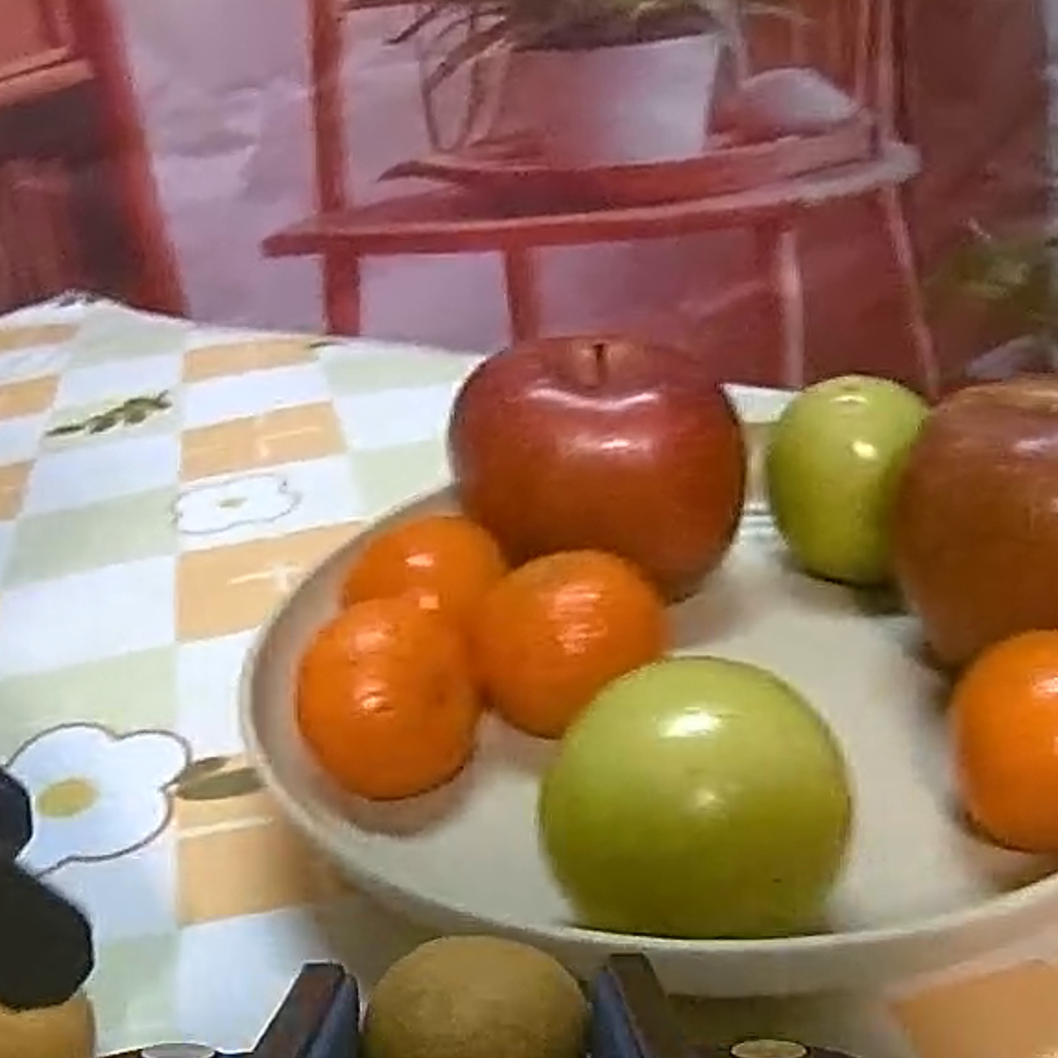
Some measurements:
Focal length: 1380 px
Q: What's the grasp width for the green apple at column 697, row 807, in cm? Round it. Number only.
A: 5
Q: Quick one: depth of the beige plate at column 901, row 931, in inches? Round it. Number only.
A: 7
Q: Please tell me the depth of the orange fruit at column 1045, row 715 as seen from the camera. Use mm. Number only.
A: 209
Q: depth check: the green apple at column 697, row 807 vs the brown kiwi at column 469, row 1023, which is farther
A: green apple
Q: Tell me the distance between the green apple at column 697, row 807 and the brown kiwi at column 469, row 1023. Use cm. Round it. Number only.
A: 6
